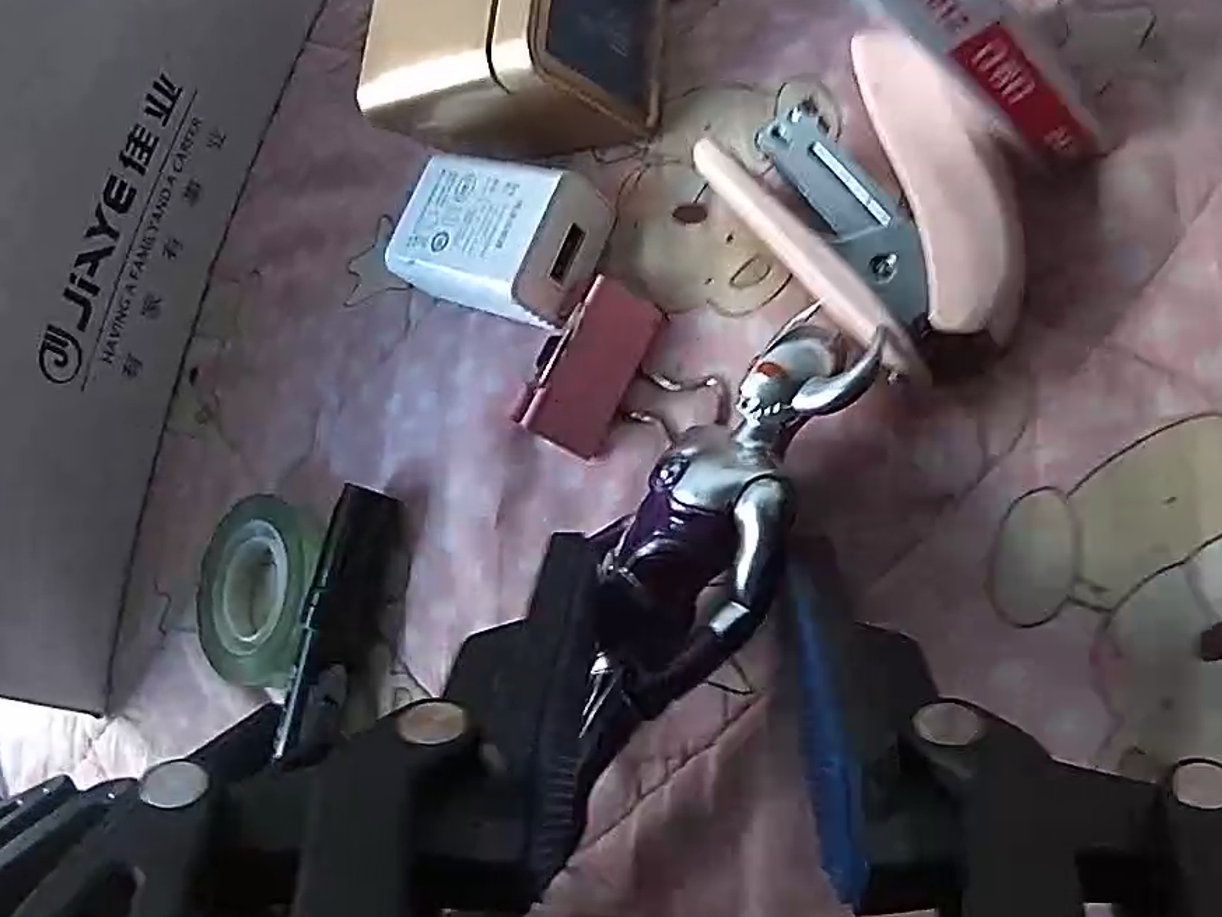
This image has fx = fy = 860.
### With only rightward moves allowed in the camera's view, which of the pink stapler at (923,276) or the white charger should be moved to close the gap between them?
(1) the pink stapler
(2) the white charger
2

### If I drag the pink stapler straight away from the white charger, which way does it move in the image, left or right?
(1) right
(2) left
1

